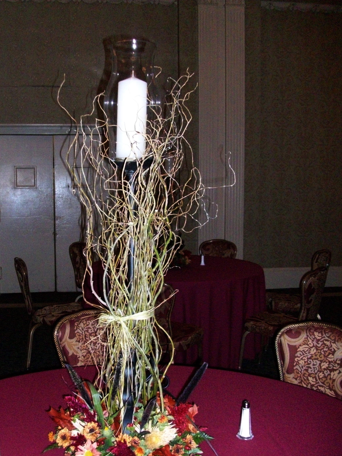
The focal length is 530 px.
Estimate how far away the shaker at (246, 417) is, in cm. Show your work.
Opposite edges: (245, 399), (245, 440)
Actual size ~ 11.5 cm
Size in the image = 440 - 399 = 41 px
Depth = focal length * actual size / size in the image = 530 * 11.5 / 41 = 148.7 cm
